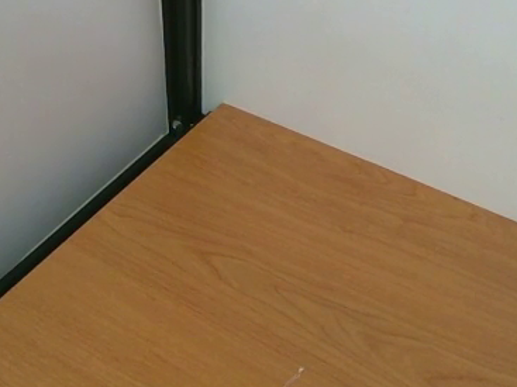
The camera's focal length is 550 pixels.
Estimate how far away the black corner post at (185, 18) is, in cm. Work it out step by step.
True size: about 3.8 cm
Edges: (162, 18), (200, 18)
Size in pixels = 200 - 162 = 38 px
Distance from the camera = focal length * true size / size in pixels = 550 * 3.8 / 38 = 55.0 cm
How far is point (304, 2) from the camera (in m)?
0.498
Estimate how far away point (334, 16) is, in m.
0.491
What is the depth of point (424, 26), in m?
0.456
